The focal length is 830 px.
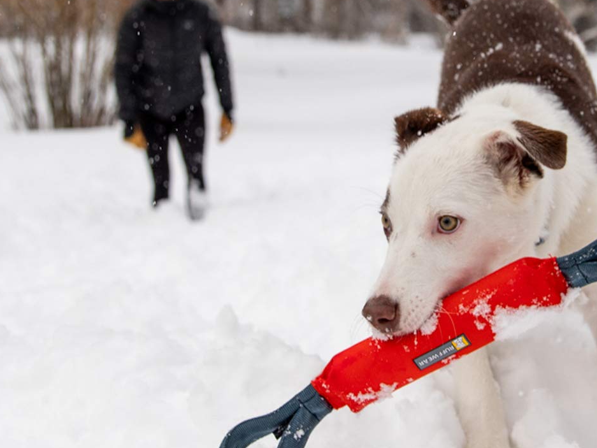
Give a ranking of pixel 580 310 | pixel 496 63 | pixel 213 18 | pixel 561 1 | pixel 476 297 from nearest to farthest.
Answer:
pixel 476 297
pixel 580 310
pixel 496 63
pixel 213 18
pixel 561 1

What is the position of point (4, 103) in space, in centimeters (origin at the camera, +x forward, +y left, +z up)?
(1688, 569, 235)

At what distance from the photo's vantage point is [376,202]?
558 cm

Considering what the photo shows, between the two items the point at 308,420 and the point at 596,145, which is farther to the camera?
the point at 596,145

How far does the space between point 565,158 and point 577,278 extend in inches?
13.7

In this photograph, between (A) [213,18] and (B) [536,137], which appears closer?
(B) [536,137]

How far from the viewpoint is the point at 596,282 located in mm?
2598

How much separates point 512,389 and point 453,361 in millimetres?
401

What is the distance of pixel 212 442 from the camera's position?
8.51 feet

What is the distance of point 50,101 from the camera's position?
1248 centimetres

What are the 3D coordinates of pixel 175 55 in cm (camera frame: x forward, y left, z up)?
(660, 95, 131)

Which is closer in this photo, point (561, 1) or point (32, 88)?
point (32, 88)

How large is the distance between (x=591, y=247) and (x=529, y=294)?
0.22m

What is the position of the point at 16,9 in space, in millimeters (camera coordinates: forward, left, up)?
(11830, 3833, 2934)

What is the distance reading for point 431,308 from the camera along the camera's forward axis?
90.5 inches

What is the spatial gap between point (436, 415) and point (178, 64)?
451 centimetres

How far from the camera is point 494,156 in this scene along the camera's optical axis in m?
2.49

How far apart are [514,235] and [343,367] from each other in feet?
2.26

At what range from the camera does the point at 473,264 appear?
2.44m

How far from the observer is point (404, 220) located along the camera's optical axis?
244 cm

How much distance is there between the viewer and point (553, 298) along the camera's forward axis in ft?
7.38

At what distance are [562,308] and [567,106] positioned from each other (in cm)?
121

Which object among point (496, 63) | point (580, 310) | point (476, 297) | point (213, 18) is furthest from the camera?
point (213, 18)
